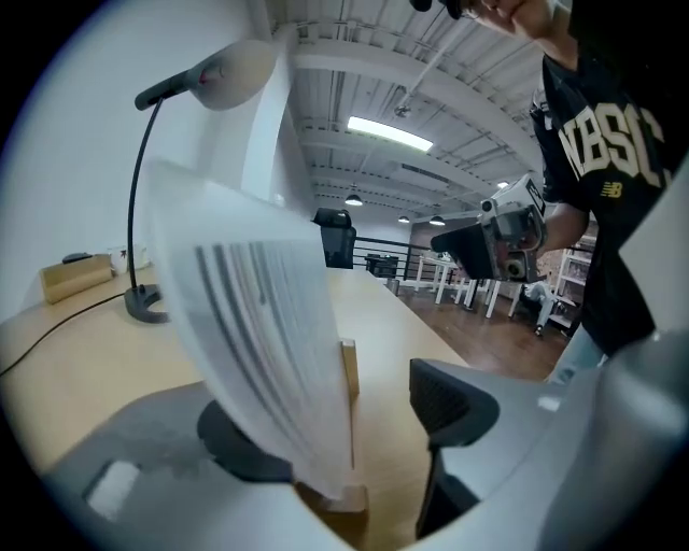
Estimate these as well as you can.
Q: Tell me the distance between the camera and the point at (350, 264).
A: 5.0 feet
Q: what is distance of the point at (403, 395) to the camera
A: 0.4 feet
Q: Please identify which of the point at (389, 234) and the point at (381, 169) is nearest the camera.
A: the point at (381, 169)
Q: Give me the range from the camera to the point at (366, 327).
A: 0.8 feet
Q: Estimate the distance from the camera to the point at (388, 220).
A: 15.6 feet
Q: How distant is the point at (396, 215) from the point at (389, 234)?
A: 2.0 feet
